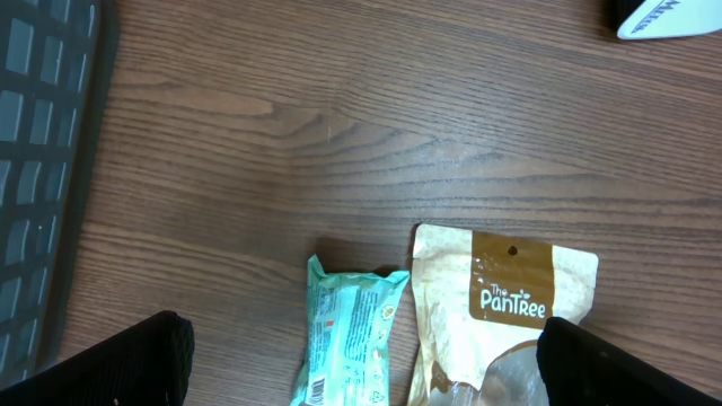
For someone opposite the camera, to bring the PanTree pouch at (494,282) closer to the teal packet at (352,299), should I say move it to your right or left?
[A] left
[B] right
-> B
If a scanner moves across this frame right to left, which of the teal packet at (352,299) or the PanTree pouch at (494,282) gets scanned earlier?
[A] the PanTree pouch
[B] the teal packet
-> A
